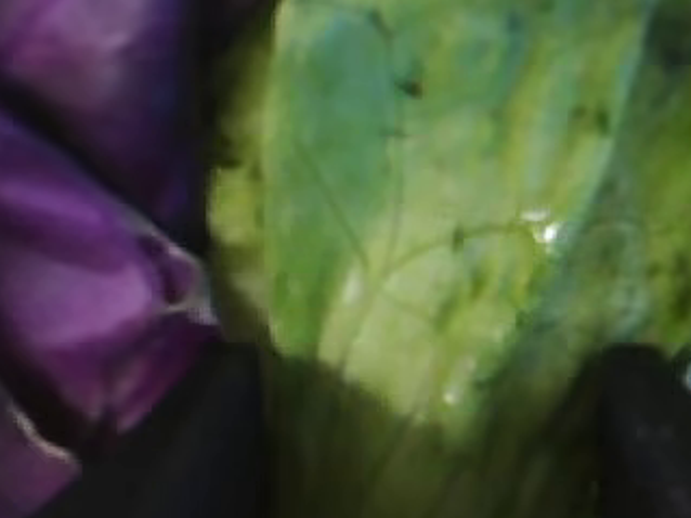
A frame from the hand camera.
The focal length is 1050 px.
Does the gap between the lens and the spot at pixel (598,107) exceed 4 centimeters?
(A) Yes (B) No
(A) Yes
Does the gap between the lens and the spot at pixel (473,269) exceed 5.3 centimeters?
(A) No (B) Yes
(B) Yes
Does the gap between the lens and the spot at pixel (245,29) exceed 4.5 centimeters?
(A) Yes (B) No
(A) Yes
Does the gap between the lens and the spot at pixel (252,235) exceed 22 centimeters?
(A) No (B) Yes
(A) No
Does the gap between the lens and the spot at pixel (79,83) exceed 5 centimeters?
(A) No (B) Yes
(B) Yes
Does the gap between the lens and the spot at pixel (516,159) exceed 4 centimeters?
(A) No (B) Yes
(B) Yes
